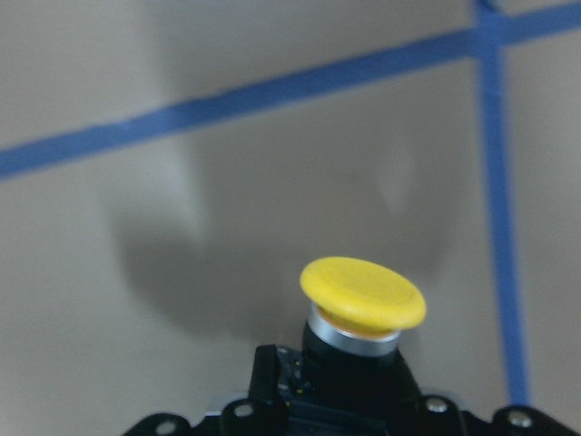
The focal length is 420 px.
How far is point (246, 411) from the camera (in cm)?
11.1
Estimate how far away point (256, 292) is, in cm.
16.7
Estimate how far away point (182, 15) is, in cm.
14.3
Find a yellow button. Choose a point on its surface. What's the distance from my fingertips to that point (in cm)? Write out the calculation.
Where the fingertips would meet: at (325, 370), depth ≈ 16.0 cm
Yellow button: at (359, 295), depth ≈ 13.5 cm
Forward = object depth - fingertip depth = 13.5 - 16.0 = -2.5 cm
Right of the fingertips ≈ 0.9 cm
Down from the fingertips ≈ -3.3 cm
Distance = √(forward² + right² + down²) = √((-2.5)² + 0.9² + (-3.3)²) = 4.2 cm
